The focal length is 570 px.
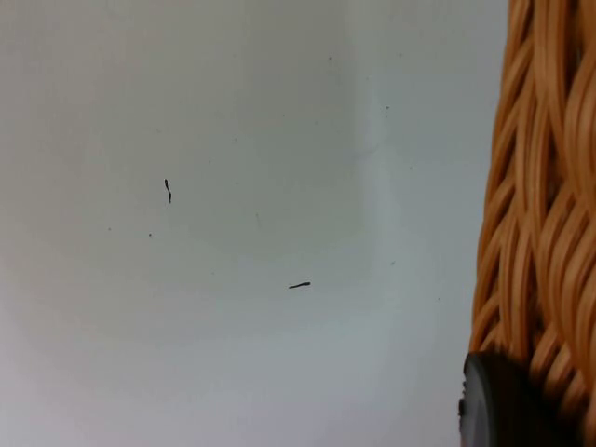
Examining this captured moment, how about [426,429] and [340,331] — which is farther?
[426,429]

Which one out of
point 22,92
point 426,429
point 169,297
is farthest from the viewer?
point 426,429

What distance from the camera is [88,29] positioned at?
303mm

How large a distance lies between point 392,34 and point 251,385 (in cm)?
23.9

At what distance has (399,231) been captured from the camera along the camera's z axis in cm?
38.4

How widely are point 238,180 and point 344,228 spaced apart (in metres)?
0.077

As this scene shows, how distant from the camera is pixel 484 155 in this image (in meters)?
0.401

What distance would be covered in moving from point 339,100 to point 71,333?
20.9 cm

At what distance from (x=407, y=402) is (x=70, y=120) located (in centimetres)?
28.3

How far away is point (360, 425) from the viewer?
1.284 feet

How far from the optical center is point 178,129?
32.5 centimetres

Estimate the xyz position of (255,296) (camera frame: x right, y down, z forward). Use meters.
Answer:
(-0.029, 0.039, 0.354)

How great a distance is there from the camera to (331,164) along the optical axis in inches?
14.20

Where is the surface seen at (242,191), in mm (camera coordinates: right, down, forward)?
(-36, -25, 343)

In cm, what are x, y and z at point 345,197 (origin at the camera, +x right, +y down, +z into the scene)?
(2.9, -2.3, 36.7)

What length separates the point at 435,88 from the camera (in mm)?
382

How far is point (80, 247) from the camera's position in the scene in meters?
0.314

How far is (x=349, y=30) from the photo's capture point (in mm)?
355

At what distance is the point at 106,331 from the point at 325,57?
0.679ft

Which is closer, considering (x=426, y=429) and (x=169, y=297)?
(x=169, y=297)

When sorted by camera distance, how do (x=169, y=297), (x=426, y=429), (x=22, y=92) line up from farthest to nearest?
1. (x=426, y=429)
2. (x=169, y=297)
3. (x=22, y=92)

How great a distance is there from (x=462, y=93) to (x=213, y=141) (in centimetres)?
17.5

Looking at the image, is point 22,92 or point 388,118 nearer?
point 22,92
